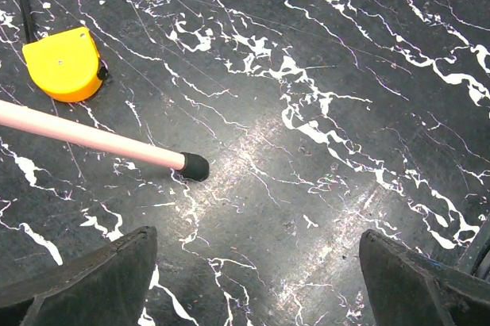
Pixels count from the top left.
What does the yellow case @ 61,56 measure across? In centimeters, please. 5.6cm
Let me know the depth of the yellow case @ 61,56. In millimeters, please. 286mm
